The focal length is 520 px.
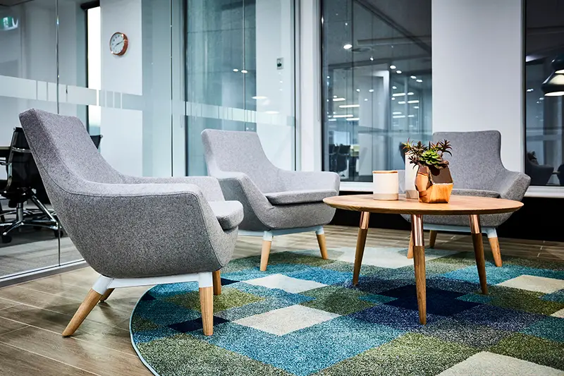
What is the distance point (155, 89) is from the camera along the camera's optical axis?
401cm

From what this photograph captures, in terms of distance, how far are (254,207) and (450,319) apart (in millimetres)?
1409

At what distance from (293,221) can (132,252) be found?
1526 mm

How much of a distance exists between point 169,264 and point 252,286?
3.00 ft

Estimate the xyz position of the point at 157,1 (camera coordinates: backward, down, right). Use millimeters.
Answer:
(-4102, -1488, -991)

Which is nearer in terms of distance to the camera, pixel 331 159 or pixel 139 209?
pixel 139 209

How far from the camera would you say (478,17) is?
16.3ft

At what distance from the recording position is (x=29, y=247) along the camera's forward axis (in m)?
3.16

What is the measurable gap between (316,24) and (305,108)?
991 mm

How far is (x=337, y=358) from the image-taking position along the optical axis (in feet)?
5.81

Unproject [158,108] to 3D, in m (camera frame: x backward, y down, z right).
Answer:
(-4.05, -0.63, -0.97)

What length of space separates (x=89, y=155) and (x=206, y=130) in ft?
4.37

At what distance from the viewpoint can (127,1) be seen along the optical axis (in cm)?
377

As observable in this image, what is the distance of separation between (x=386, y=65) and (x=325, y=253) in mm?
2907

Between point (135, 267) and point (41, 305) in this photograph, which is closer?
point (135, 267)

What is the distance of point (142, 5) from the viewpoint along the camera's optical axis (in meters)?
3.95

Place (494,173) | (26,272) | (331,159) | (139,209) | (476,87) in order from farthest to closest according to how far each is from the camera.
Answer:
(331,159) → (476,87) → (494,173) → (26,272) → (139,209)

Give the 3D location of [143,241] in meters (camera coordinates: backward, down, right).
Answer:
(-1.95, 0.20, -0.52)

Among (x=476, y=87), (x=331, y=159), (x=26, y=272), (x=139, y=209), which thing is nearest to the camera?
(x=139, y=209)

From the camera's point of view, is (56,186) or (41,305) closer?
(56,186)

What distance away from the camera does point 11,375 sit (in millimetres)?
1685

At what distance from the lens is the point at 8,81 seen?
2.99m

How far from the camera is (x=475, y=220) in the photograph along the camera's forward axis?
105 inches
